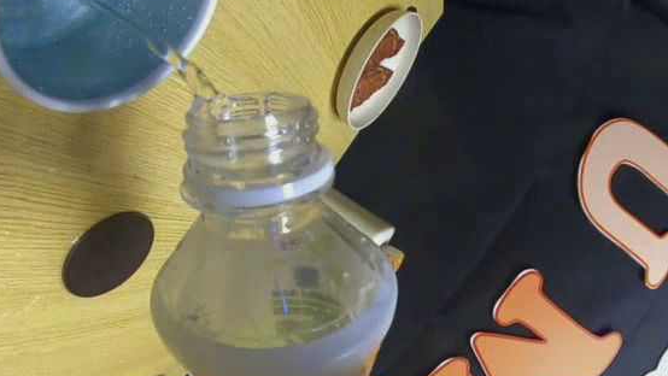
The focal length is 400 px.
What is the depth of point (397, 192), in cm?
66.7
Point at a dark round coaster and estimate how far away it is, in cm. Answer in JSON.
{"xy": [107, 253], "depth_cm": 36.1}
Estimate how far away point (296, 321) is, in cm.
7.9
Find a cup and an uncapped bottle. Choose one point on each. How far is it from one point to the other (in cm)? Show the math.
Cup: pixel (78, 4), depth ~ 14.8 cm
Uncapped bottle: pixel (274, 299), depth ~ 7.9 cm
Difference in the image plane ~ 17.6 cm
Depth difference = 14.8 - 7.9 = 6.9 cm
Straight-line distance = sqrt(difference in the image plane**2 + depth difference**2) = sqrt(17.6**2 + 6.9**2) = 18.9 cm
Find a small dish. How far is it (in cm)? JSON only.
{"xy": [380, 70], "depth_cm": 54.2}
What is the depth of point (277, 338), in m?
0.077
